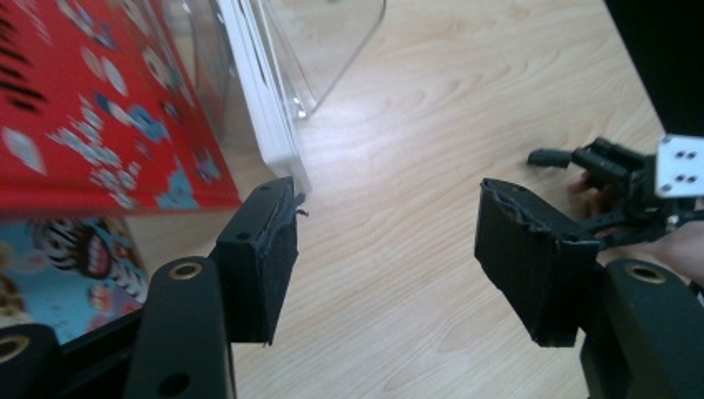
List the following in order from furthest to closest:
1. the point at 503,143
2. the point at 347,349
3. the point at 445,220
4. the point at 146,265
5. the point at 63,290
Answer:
the point at 503,143, the point at 445,220, the point at 347,349, the point at 146,265, the point at 63,290

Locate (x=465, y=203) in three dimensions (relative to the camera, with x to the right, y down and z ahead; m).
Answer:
(0.114, 0.005, 0.355)

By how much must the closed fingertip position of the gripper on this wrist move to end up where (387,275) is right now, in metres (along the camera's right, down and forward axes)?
(0.021, 0.059, 0.195)

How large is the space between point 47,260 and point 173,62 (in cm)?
16.0

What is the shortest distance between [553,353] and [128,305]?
14.81 inches

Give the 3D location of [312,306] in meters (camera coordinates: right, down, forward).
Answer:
(-0.029, 0.084, 0.278)

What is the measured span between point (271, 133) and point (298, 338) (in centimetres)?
17.3

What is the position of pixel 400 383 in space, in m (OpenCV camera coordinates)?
(0.041, 0.151, 0.293)

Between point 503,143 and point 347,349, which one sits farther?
point 503,143

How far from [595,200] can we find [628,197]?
65 millimetres

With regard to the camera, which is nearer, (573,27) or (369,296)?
(369,296)

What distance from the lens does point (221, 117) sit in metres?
0.281

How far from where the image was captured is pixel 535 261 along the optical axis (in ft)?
0.250

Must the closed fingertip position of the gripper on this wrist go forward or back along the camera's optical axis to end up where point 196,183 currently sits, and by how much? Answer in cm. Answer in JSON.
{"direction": "forward", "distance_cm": 9.4}

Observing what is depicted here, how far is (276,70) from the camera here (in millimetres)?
164

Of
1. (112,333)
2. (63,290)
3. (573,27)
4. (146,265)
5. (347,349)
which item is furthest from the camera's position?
(573,27)

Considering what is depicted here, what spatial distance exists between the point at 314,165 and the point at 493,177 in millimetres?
195

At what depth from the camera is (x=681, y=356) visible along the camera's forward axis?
0.048 m

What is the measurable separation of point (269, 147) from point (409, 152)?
0.205 m

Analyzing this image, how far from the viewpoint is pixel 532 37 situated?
447 mm

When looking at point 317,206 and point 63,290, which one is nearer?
point 63,290

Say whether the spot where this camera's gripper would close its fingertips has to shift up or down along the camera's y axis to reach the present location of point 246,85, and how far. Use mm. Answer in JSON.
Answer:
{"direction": "up", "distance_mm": 58}

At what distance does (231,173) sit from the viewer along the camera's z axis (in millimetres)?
276

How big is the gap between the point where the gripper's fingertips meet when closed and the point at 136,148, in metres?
0.122

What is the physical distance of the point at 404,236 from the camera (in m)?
0.321

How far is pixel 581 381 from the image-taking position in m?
0.363

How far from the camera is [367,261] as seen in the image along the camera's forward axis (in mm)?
303
